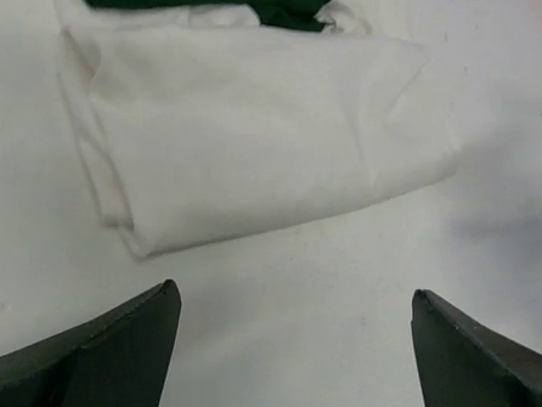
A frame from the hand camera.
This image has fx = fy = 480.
Input: What is the fingertip distance to the white cloth at pixel (232, 128)?
Output: 13.0 centimeters
